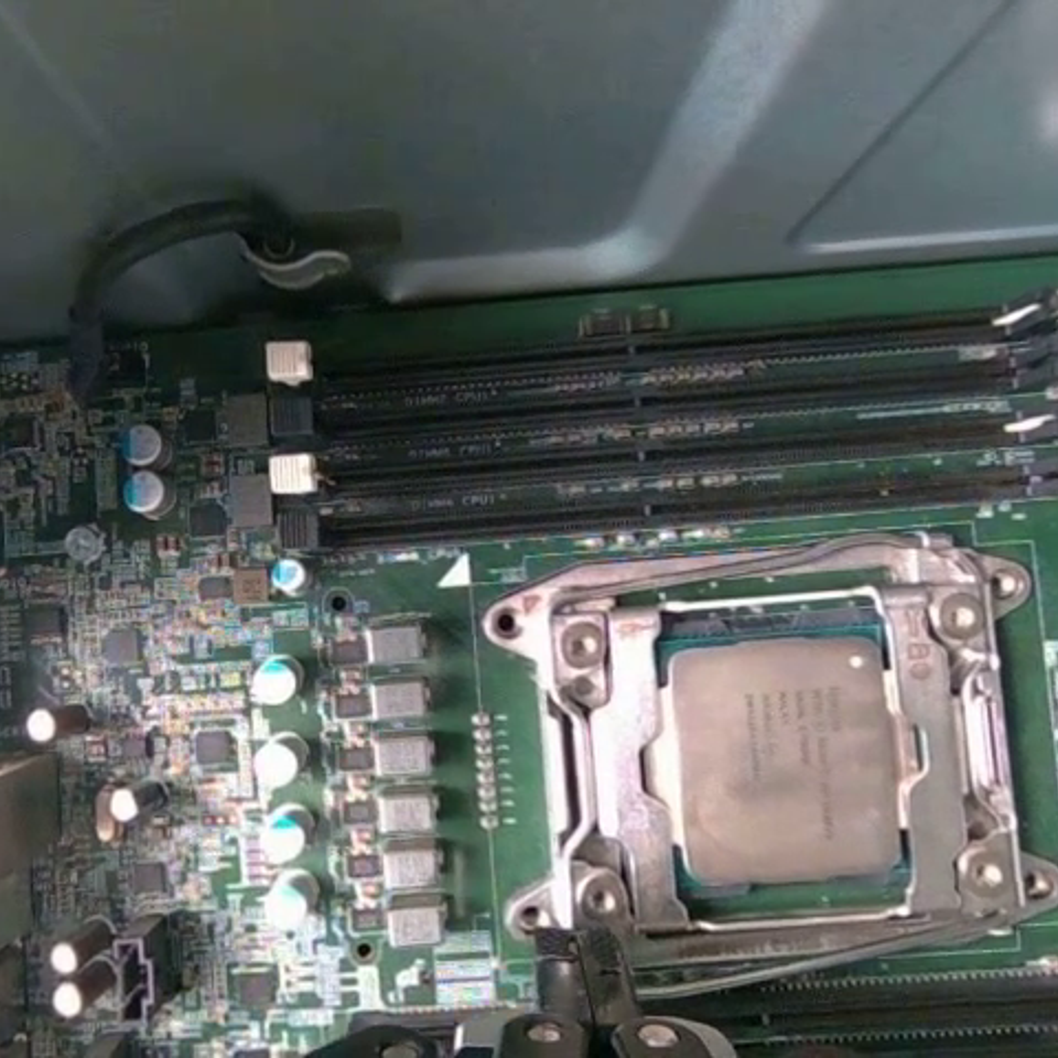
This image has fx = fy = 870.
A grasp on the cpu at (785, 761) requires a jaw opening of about 0.043 m.
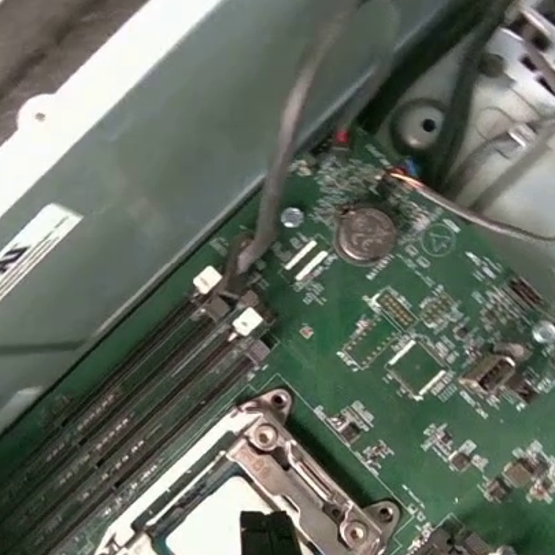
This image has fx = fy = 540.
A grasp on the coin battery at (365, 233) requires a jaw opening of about 0.022 m.
